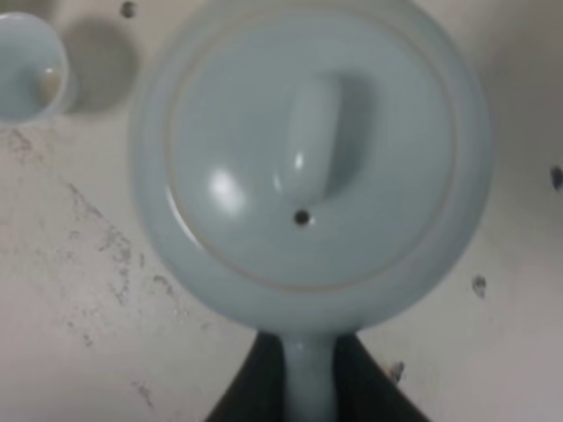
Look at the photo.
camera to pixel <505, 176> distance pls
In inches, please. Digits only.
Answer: 11
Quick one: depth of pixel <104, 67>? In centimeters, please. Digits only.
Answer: 31
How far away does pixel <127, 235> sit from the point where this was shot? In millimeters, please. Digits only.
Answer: 307
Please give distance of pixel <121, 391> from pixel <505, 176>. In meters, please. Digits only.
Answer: 0.24
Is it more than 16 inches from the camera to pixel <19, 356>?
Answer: no
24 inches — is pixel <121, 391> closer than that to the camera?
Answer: yes
